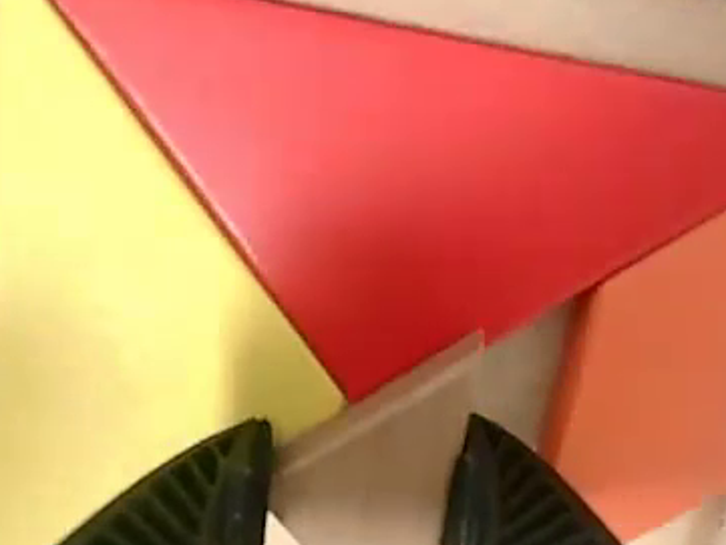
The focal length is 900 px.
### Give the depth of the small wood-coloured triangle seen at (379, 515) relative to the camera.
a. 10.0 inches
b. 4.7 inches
b. 4.7 inches

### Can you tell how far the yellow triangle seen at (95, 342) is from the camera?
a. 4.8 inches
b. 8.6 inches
a. 4.8 inches

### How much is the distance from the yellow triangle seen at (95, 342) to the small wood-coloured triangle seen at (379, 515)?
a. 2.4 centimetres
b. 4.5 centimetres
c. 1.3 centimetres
b. 4.5 centimetres

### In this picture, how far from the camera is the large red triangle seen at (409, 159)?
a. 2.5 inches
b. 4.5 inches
b. 4.5 inches

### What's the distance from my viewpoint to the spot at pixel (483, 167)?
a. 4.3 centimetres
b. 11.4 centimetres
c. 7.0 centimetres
b. 11.4 centimetres

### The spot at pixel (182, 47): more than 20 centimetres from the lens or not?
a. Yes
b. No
b. No

